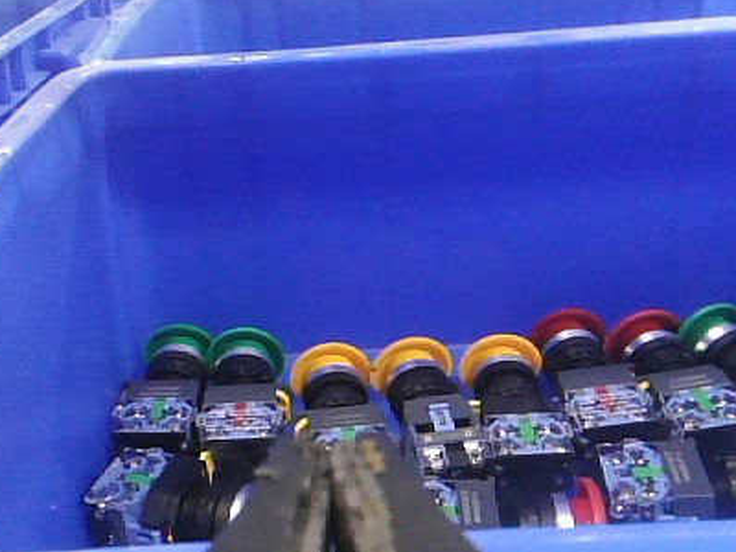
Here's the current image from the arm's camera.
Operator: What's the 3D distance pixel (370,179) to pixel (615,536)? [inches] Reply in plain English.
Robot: In the real scene, pixel (370,179) and pixel (615,536) are separated by 11.8 in, point to point.
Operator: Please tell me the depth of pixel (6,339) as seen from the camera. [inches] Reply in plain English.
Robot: Pixel (6,339) lies at roughly 11.3 in from the camera.
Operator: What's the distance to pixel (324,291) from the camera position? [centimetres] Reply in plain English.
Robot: Pixel (324,291) lies at roughly 45.0 cm from the camera.
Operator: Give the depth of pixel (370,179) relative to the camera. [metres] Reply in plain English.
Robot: From the viewpoint of this photo, pixel (370,179) is 0.425 m away.
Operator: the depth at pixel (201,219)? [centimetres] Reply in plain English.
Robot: From the lens, pixel (201,219) is about 42.9 cm away.
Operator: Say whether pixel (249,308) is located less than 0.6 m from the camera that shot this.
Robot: Yes
